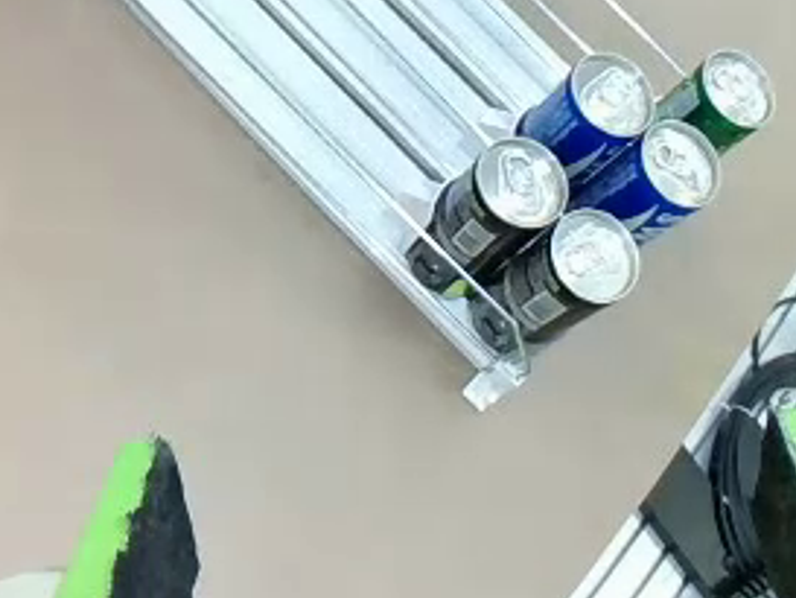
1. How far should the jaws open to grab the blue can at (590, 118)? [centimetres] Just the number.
6.5
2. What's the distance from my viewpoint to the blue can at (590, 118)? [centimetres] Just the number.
55.5
